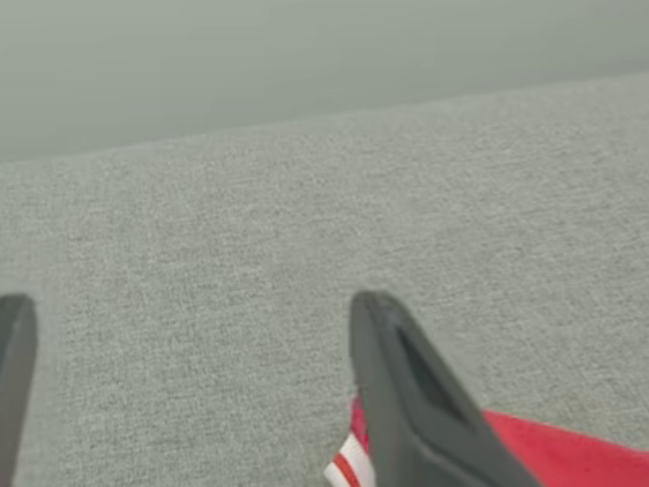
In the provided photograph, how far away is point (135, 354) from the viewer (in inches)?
11.36

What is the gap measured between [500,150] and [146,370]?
21.3 centimetres

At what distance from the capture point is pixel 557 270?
1.083 feet

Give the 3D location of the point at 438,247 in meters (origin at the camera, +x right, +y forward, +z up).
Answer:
(0.046, 0.340, -0.002)

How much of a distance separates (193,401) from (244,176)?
0.484 ft

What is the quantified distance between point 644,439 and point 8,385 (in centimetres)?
23.4

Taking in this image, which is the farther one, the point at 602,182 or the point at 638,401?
the point at 602,182

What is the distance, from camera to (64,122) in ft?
2.134

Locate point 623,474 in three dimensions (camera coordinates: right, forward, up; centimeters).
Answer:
(8.2, 23.7, -6.5)

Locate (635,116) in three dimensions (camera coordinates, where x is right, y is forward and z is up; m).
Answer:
(0.153, 0.435, 0.064)

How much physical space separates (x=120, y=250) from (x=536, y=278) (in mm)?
169

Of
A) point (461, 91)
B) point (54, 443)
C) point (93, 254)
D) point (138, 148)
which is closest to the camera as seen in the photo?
point (54, 443)

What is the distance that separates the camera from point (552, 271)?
32.8 cm

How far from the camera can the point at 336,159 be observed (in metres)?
0.402

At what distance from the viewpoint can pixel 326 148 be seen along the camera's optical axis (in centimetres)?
41.3

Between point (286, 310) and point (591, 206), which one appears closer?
point (286, 310)

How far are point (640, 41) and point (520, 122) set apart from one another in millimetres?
371

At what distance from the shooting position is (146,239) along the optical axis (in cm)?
34.3

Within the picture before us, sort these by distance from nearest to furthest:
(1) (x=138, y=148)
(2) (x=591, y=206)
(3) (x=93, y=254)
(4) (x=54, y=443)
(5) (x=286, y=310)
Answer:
(4) (x=54, y=443)
(5) (x=286, y=310)
(3) (x=93, y=254)
(2) (x=591, y=206)
(1) (x=138, y=148)

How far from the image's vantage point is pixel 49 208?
36.7cm

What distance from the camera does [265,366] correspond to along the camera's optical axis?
0.285 m

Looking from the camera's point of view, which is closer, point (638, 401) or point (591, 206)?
point (638, 401)

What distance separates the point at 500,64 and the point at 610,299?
1.452ft
